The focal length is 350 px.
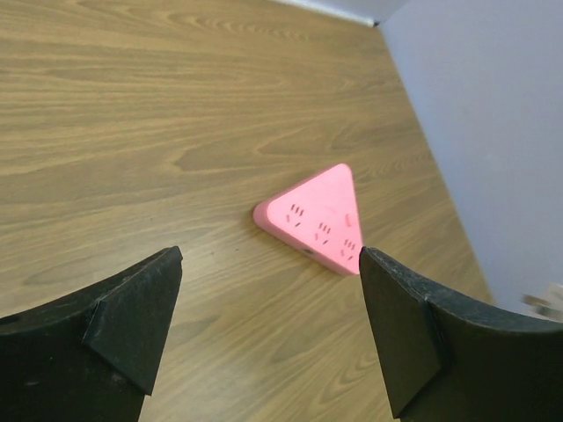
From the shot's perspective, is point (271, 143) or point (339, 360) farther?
point (271, 143)

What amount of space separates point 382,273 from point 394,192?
0.470 meters

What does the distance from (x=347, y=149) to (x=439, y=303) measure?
0.456 m

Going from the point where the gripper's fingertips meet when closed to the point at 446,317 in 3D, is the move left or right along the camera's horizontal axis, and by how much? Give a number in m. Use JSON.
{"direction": "right", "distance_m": 0.041}

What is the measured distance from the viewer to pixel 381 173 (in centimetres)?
55.7

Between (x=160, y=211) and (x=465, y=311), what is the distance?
0.918ft

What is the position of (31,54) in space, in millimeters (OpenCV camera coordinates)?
(-208, -133, 280)

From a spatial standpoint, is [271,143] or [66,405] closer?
[66,405]

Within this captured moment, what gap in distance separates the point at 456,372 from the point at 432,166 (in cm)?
67.6

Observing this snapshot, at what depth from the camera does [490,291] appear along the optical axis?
68.3cm

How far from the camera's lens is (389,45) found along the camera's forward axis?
0.740 m

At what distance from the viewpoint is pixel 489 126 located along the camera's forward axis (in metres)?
0.644

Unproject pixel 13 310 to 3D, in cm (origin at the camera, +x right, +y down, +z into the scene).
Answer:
(-18.1, 6.3, 22.8)

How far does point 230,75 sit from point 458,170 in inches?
20.21

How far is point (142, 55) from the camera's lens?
34.5 cm

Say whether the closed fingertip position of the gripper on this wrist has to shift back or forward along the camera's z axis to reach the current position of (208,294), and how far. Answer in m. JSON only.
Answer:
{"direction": "forward", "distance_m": 0.167}

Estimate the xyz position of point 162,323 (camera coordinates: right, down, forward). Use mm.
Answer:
(-46, 40, 128)

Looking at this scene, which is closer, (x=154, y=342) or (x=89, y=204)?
(x=154, y=342)

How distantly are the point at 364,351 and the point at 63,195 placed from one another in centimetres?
35.9

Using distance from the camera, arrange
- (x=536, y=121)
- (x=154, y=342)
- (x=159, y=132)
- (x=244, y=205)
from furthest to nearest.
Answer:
(x=536, y=121)
(x=244, y=205)
(x=159, y=132)
(x=154, y=342)

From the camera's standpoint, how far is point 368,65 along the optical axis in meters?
0.635

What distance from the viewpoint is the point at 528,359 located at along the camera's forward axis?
0.164ft

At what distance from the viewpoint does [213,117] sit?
378 mm

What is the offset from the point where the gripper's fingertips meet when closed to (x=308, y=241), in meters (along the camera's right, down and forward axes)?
(0.032, 0.011, 0.222)

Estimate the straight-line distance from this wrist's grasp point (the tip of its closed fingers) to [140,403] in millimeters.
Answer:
72

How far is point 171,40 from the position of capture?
1.225ft

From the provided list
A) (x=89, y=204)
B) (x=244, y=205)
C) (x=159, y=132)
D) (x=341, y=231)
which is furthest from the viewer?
(x=341, y=231)
